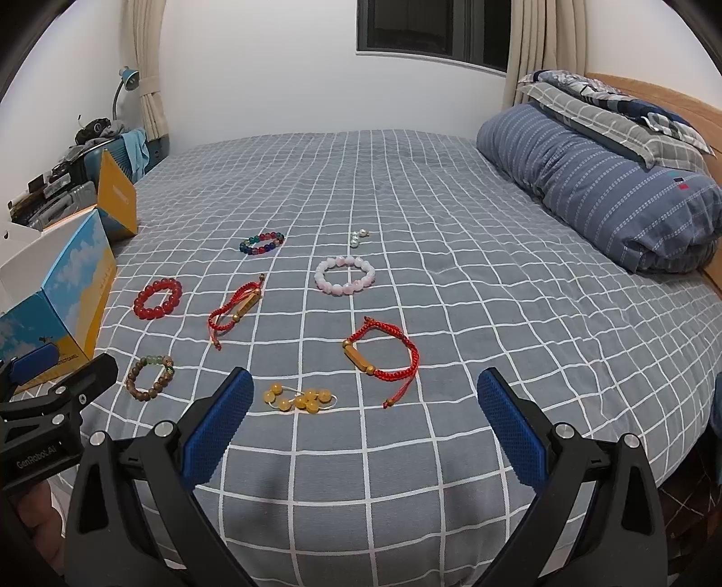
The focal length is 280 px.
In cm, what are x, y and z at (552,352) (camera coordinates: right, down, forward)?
(18.8, 6.0, 23.5)

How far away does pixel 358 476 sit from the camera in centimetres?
15.1

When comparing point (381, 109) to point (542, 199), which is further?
point (381, 109)

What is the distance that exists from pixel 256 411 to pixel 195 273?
23.8cm

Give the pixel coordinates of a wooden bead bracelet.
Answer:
[150,376]

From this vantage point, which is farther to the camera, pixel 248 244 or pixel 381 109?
pixel 381 109

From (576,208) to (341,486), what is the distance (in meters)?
0.64

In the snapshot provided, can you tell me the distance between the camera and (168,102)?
84.7 cm

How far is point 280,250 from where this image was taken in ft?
1.24

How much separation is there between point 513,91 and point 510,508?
135.9cm

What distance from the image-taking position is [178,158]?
929mm

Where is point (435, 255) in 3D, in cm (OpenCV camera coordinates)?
(9.3, -5.3, 37.6)

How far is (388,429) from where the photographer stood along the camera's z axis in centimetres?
18.2

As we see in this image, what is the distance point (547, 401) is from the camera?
7.49 inches

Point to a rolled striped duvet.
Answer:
(600, 181)

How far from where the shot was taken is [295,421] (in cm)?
18.3

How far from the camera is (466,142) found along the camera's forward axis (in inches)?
40.16

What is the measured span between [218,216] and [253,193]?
143 mm

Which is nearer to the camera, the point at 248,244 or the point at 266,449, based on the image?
the point at 266,449

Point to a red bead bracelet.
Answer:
(158, 298)
